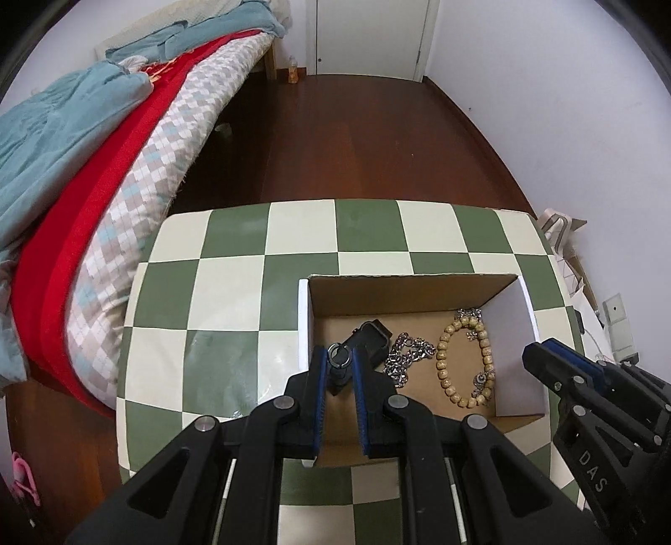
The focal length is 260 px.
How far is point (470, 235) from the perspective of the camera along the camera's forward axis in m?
0.285

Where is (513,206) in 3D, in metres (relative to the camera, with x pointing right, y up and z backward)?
(0.833, 0.372, -0.972)

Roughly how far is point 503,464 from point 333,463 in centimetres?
10.9

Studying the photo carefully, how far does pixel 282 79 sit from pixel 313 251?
1990 millimetres

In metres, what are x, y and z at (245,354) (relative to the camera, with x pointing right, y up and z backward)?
(-0.083, -0.062, -0.214)

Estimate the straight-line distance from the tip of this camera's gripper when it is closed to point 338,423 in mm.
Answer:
101

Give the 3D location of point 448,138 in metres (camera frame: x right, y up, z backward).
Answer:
(0.611, 0.806, -1.165)

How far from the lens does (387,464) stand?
177 mm

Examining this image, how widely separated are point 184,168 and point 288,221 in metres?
0.301

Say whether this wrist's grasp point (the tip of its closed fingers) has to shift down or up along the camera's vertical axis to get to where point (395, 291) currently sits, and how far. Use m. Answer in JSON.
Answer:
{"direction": "up", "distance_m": 0.029}

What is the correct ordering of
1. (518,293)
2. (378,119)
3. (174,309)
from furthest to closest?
(378,119) > (174,309) > (518,293)

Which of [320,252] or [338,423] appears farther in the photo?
[320,252]

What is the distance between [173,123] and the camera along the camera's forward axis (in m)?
0.383

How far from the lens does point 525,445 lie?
0.176 m

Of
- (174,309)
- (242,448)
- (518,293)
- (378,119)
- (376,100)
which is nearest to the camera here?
(242,448)

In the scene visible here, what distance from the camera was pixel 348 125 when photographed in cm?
114.1

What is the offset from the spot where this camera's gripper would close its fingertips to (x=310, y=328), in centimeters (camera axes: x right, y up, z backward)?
(-1.8, 0.5, -4.3)

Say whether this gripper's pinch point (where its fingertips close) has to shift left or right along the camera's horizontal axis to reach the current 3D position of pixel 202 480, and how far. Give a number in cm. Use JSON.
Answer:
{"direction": "left", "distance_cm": 3.3}

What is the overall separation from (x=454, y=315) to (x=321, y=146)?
3.456 ft

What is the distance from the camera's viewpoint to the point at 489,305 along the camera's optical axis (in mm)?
223

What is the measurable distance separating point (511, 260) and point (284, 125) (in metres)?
1.262

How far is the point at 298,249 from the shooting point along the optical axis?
264 mm

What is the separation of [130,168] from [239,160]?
77.1cm

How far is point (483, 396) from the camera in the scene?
19.3cm

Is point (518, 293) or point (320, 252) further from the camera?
point (320, 252)

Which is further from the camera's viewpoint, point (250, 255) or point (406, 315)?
point (250, 255)

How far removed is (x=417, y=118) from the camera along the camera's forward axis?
1238 mm
